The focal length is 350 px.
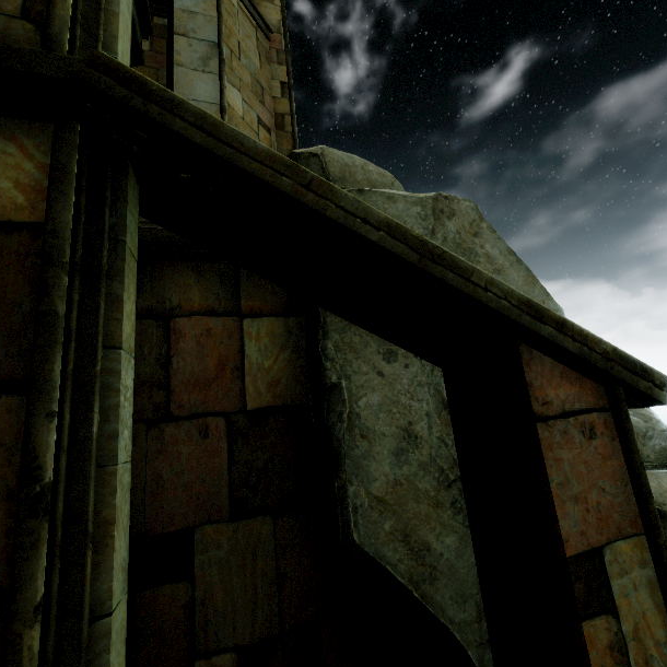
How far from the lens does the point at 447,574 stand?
356 cm

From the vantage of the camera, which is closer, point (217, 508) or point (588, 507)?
point (588, 507)

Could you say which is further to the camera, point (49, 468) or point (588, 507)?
point (588, 507)

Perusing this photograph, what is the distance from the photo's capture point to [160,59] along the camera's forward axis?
5.81m

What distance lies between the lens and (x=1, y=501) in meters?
1.24

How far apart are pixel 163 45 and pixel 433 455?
752 cm

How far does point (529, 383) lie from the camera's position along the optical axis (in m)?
1.90

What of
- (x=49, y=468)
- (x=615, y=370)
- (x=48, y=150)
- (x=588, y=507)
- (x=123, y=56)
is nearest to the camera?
(x=49, y=468)

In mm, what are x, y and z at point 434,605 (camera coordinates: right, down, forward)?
(1026, 2756, 3481)

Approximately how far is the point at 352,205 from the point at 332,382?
245 cm

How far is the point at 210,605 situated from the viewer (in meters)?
3.50

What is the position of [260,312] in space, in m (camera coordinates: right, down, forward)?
(-0.92, -0.27, 4.47)

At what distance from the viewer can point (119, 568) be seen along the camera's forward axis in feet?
4.74

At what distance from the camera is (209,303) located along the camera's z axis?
14.2ft

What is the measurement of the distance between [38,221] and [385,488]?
3524mm

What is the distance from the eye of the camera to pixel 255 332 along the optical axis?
4.38m

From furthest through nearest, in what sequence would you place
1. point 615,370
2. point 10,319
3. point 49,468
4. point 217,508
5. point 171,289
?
point 171,289 → point 217,508 → point 615,370 → point 10,319 → point 49,468

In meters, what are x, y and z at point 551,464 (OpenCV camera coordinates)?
(1.14, 0.68, 1.80)

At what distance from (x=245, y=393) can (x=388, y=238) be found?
2975mm

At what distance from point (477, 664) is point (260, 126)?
826 centimetres

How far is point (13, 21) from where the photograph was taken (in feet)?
5.63

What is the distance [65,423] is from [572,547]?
2.37 meters
